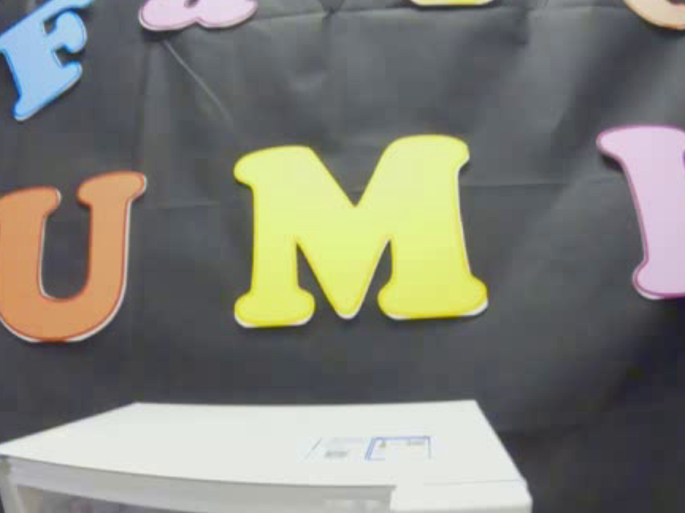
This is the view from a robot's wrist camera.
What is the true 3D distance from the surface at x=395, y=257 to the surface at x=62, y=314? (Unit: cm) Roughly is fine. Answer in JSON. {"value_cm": 56}
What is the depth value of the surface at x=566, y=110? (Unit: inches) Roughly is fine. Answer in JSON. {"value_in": 30}
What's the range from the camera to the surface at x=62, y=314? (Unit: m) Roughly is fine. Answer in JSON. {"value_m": 0.78}
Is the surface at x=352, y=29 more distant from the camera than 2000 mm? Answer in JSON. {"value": false}
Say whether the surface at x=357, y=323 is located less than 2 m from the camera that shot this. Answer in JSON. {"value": true}
